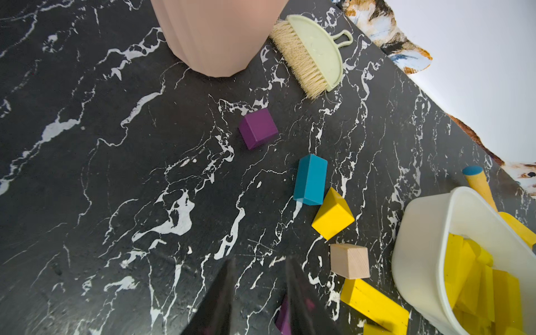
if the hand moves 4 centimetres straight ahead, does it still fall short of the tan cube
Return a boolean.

True

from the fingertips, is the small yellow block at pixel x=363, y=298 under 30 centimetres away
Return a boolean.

True

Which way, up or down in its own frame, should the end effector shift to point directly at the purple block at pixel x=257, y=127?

Up

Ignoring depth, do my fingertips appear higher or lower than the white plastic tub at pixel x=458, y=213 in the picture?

Lower

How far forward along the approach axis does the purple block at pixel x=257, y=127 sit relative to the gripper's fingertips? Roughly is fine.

Roughly 13 centimetres

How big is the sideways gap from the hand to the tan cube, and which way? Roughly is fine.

9 centimetres right

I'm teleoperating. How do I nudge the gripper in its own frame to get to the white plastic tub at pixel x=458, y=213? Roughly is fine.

29 centimetres right, then 10 centimetres down, then 15 centimetres forward

